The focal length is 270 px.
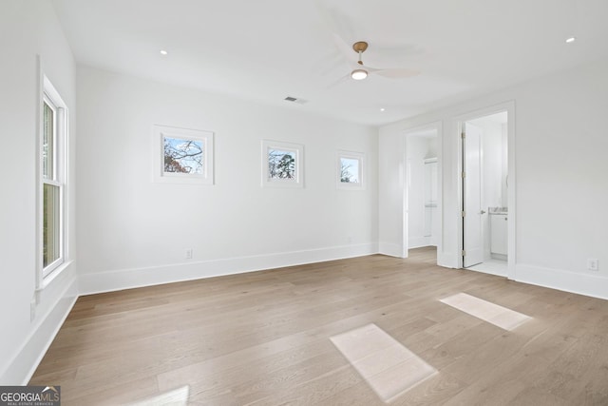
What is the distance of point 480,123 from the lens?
5375mm

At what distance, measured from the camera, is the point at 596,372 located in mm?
1860

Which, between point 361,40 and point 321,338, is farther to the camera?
point 361,40

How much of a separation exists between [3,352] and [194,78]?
3409mm

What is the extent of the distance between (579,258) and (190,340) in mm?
4613

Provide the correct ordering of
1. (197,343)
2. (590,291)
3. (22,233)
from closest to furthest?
1. (22,233)
2. (197,343)
3. (590,291)

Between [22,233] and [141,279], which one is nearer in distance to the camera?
[22,233]

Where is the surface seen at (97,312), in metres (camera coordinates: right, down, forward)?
(-2.19, 1.16, 2.89)

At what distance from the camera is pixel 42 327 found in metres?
2.08

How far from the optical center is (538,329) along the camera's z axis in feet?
8.16

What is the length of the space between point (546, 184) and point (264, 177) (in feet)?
13.6

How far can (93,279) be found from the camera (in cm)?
349

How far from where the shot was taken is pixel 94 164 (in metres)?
3.52

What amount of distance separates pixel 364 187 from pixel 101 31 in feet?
16.3

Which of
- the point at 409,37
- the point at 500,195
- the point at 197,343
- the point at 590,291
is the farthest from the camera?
the point at 500,195

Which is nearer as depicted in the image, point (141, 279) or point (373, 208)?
point (141, 279)

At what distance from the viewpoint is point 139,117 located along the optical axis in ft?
12.4

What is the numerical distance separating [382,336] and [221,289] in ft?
7.28

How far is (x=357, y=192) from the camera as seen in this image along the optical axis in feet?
19.7

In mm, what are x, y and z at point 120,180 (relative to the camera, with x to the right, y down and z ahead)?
(-2467, -306, 3658)

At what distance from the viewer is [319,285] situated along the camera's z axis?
3859 mm

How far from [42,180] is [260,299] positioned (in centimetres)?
236

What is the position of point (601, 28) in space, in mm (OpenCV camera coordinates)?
(2881, -1691, 2637)
